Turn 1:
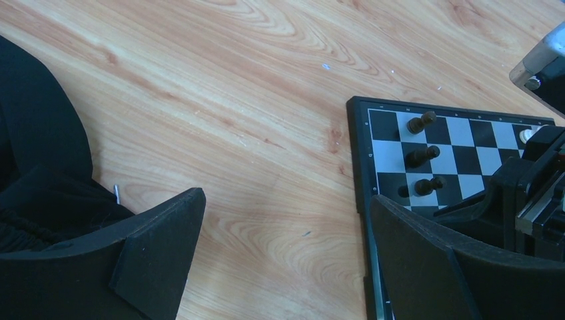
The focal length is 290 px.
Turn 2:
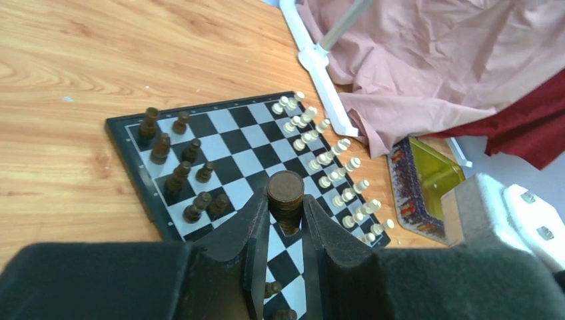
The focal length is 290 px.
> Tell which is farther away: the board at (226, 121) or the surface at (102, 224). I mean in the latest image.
The board at (226, 121)
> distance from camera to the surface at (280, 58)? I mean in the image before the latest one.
28.9 centimetres
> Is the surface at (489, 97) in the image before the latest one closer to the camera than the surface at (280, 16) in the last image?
Yes
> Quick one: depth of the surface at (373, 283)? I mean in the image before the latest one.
23.9 centimetres
